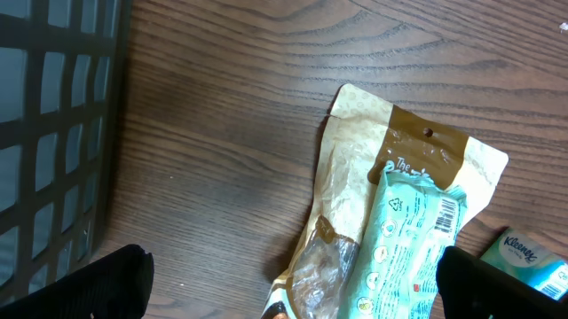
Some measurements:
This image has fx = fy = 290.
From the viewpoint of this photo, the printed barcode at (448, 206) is 8.5 inches away.
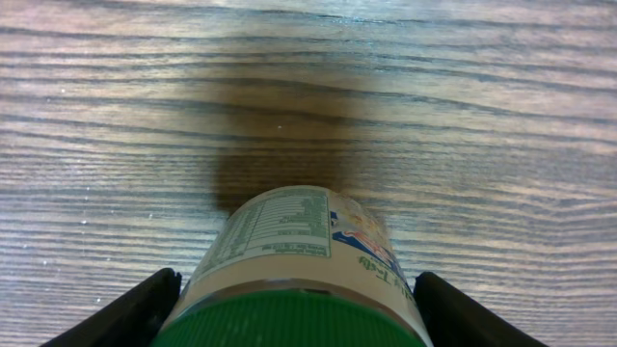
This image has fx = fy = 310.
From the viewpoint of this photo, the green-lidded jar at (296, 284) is 2.5 inches away.
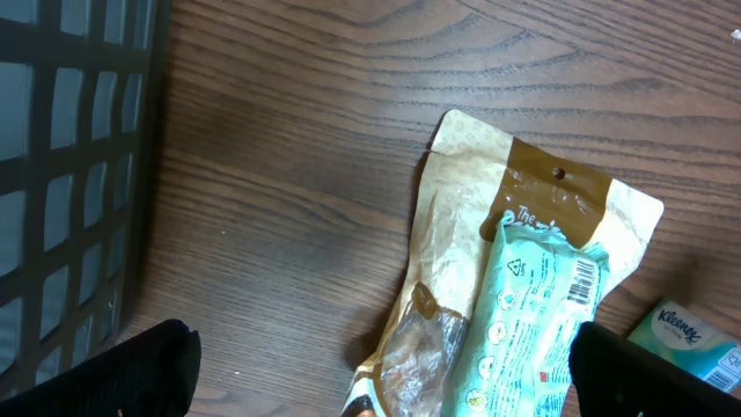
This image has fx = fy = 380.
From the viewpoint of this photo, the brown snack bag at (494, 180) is 8.4 inches away.
